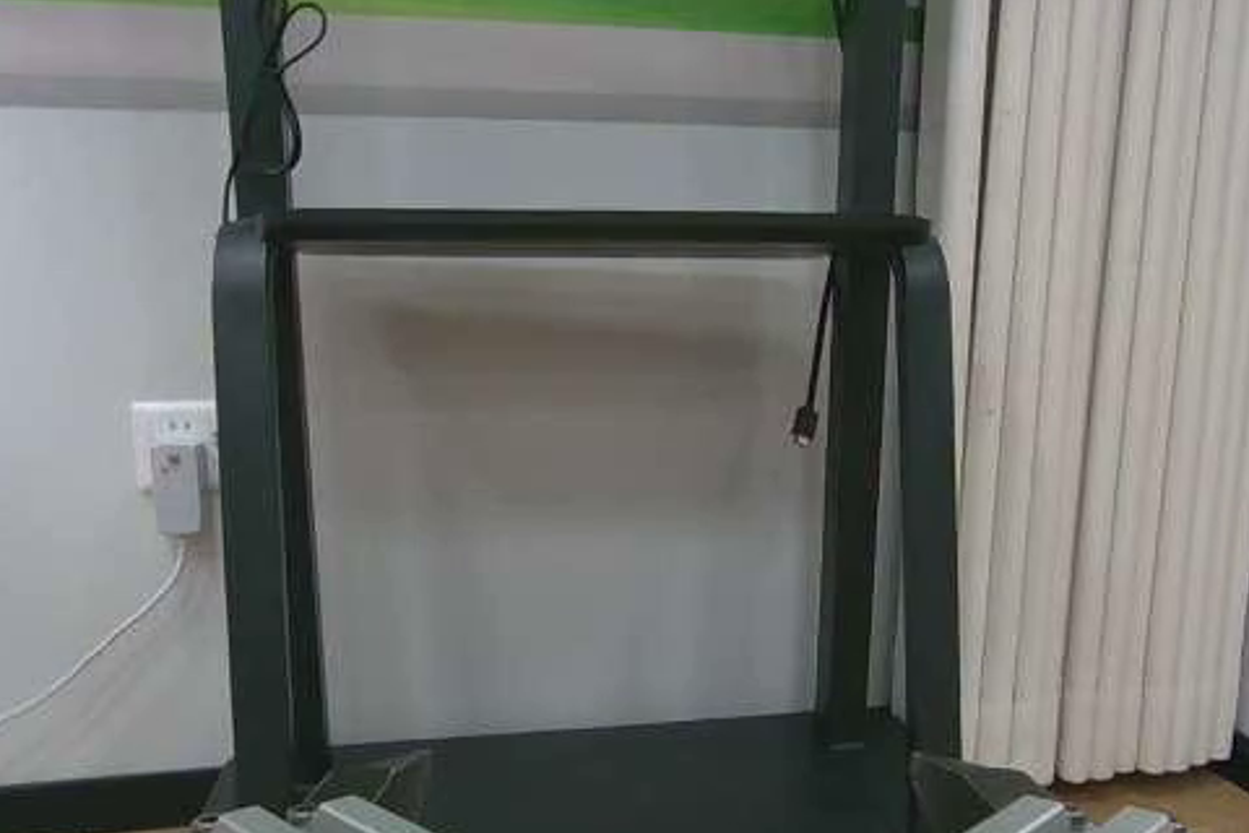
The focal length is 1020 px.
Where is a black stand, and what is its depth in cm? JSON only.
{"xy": [805, 784], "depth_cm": 94.4}
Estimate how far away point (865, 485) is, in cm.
94.7
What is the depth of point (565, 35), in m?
0.933
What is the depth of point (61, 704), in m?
0.986
